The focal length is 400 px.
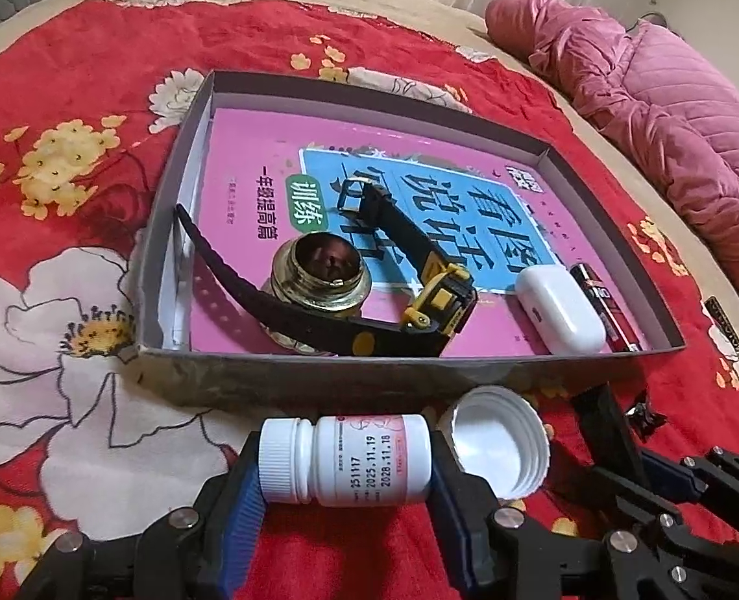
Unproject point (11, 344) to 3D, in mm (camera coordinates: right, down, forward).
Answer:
(-120, 11, 93)

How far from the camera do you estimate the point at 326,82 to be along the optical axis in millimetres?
260

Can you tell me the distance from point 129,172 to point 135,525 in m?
0.17

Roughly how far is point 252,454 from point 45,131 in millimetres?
250

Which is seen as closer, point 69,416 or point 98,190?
point 69,416

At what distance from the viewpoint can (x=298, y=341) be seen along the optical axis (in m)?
0.15

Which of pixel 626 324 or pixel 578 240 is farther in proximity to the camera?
pixel 578 240

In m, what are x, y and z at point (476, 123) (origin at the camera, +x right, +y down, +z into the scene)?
(0.093, -0.153, 0.311)

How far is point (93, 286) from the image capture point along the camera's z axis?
0.13 m

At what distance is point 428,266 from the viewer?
17.0 cm

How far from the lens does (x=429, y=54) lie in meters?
0.51

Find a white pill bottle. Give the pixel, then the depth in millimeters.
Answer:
(346, 460), 94 millimeters

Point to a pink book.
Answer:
[255,156]

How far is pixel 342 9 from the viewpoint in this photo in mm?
554

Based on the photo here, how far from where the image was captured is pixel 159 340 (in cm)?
11.8

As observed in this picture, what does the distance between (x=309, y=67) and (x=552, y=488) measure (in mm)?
393

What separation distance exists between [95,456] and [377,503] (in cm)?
9.1

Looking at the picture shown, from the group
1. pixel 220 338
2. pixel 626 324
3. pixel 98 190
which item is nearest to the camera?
pixel 220 338

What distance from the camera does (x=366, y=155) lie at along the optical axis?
258 mm
